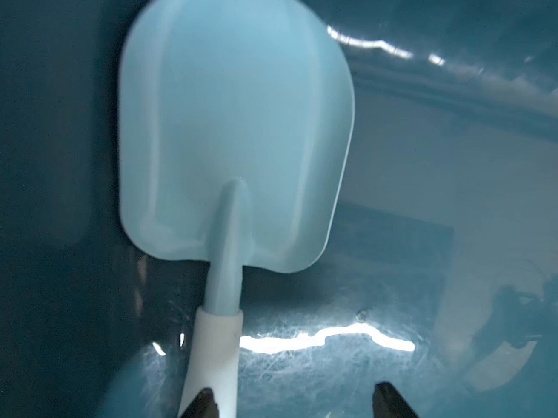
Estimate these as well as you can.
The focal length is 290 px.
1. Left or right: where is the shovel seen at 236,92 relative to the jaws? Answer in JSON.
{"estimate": "left"}
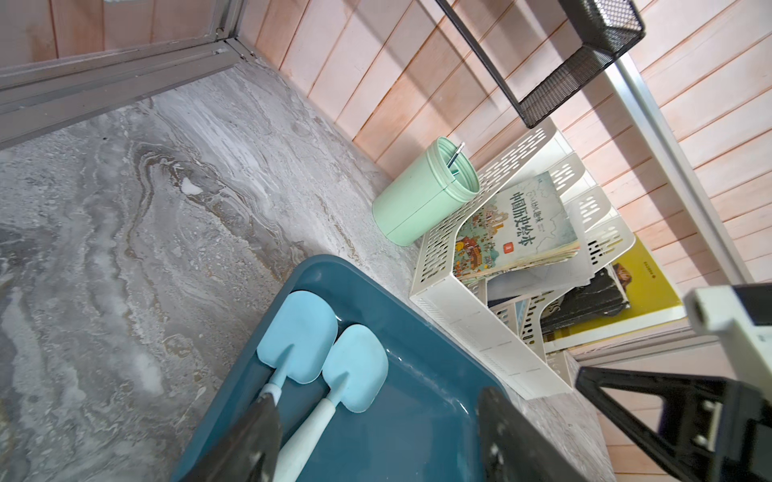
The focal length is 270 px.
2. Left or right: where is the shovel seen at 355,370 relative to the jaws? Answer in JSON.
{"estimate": "left"}
